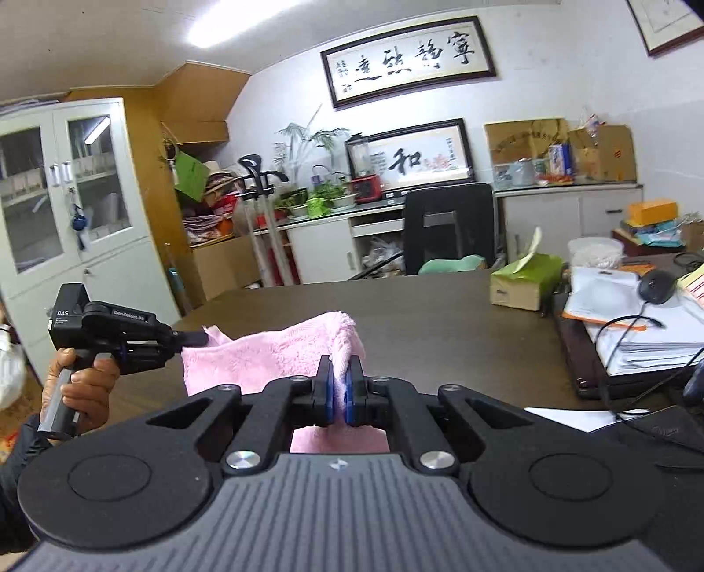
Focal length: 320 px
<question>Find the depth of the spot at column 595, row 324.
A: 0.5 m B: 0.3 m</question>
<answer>B: 0.3 m</answer>
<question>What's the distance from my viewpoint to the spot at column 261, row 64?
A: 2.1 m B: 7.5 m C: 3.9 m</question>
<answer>A: 2.1 m</answer>
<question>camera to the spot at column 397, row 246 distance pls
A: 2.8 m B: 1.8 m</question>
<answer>B: 1.8 m</answer>
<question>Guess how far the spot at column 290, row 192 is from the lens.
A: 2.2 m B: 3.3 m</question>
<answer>A: 2.2 m</answer>
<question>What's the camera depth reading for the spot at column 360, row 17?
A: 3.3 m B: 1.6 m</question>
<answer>B: 1.6 m</answer>
